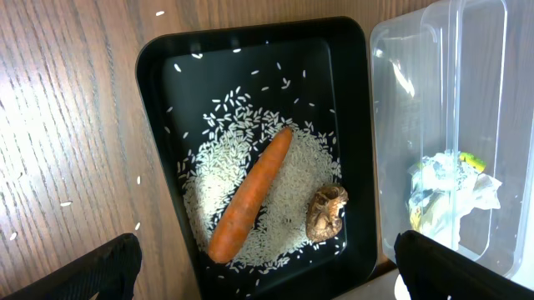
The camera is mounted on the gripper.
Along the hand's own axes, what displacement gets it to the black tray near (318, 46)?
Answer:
47 millimetres right, 48 millimetres up, 205 millimetres forward
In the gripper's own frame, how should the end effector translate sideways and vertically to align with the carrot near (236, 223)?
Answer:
27 millimetres left, 86 millimetres down
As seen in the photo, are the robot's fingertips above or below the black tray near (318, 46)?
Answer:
below
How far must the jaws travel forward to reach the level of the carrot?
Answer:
~110 millimetres
